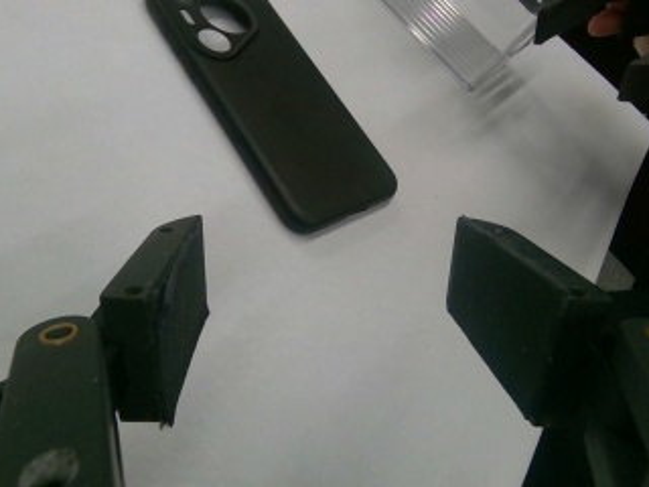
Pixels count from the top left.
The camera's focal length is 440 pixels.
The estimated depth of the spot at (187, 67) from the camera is 21.8 centimetres.
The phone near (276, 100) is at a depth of 22.7 centimetres.
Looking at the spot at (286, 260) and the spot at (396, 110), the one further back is the spot at (396, 110).
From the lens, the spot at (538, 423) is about 8.0 centimetres away.
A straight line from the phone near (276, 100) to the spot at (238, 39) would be 4.2 centimetres long.
